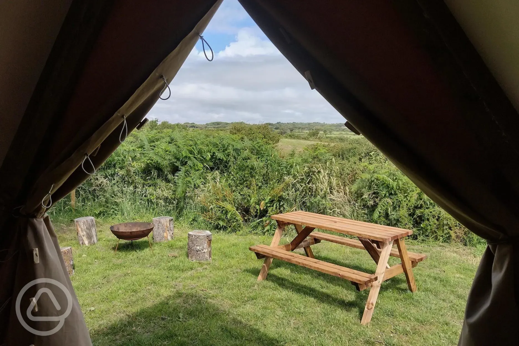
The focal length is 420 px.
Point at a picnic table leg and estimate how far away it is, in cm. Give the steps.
Pixel: (377, 282)
Endpoints: (364, 323), (391, 240)
Size in pixels = sqrt((391 - 364)**2 + (323 - 240)**2) = 87 px
Physical size ~ 81.2 cm
Distance = focal length * physical size / size in pixels = 420 * 81.2 / 87 = 392.0 cm
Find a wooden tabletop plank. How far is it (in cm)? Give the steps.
Pixel: (343, 225)
Endpoints: (271, 216), (410, 234)
Size in pixels = sqrt((410 - 271)**2 + (234 - 216)**2) = 140 px
Physical size ~ 145.0 cm
Distance = focal length * physical size / size in pixels = 420 * 145.0 / 140 = 435.0 cm
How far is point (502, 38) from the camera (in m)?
1.940
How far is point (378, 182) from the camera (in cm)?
630.6
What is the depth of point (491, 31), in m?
1.937
